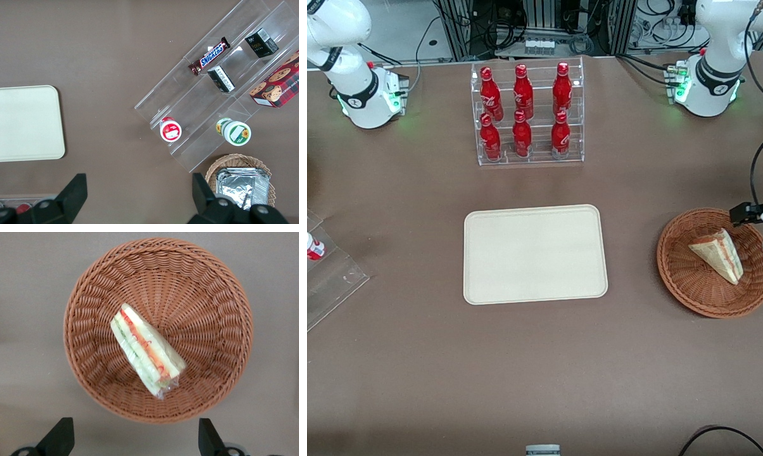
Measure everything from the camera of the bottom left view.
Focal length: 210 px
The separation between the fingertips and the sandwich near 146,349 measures 5.5 inches.
